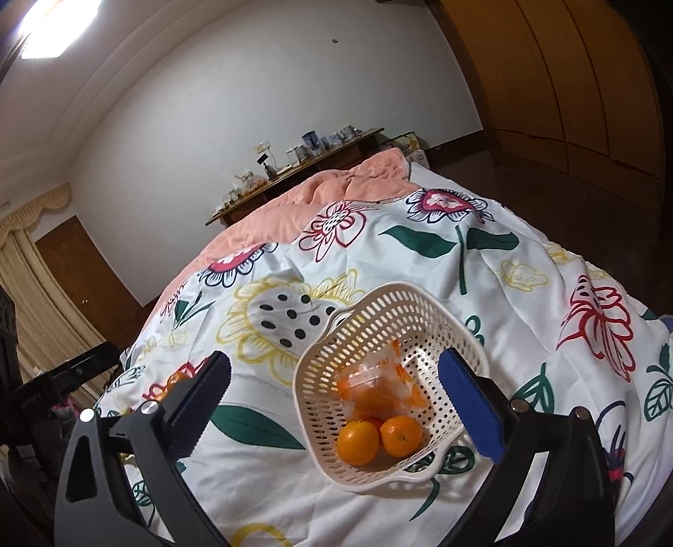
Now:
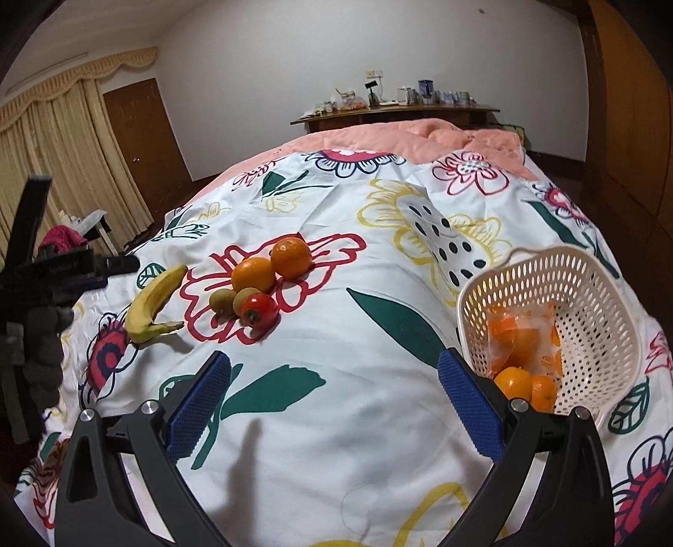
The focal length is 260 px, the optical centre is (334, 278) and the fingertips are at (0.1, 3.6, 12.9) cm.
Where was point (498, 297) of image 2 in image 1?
[341, 359]
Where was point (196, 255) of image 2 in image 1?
[135, 397]
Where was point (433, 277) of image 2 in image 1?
[273, 368]
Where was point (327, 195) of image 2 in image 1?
[203, 320]
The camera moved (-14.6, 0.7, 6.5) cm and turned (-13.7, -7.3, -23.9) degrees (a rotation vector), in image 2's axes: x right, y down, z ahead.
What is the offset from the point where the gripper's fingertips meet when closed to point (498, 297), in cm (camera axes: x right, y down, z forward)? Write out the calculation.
Same point in image 1: (341, 359)
Lens distortion: too large to triangulate
Depth by eye ≈ 22.2 cm
Right of the camera ≈ 16.4 cm
Down from the camera ≈ 1.9 cm
From the fingertips = (right, down, depth) - fingertips = (16.4, 1.9, 22.2) - (0.1, 3.6, 12.9) = (16.3, -1.7, 9.3) cm
Between the fingers? no
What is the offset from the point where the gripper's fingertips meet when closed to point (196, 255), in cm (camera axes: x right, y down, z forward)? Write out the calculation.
Same point in image 1: (135, 397)
Lens distortion: too large to triangulate
Depth by eye ≈ 29.9 cm
Right of the camera ≈ -17.6 cm
Down from the camera ≈ -3.0 cm
From the fingertips = (right, down, depth) - fingertips = (-17.6, -3.0, 29.9) - (0.1, 3.6, 12.9) = (-17.7, -6.6, 17.0) cm
Between the fingers? no
